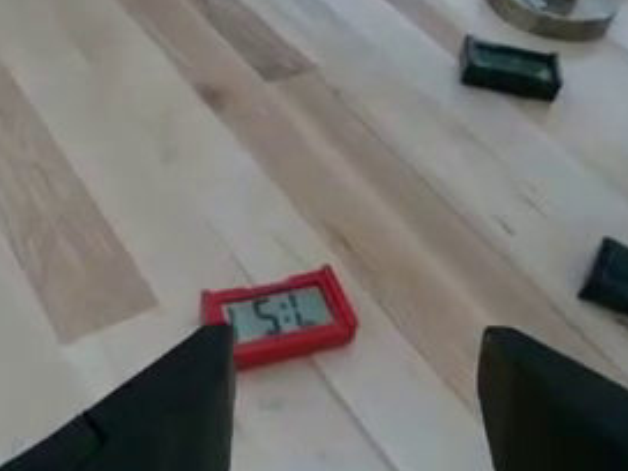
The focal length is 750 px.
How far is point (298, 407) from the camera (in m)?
0.306
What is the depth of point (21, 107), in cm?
40.7
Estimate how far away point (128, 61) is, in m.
0.446
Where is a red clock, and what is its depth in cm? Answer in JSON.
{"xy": [292, 317], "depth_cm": 32.1}
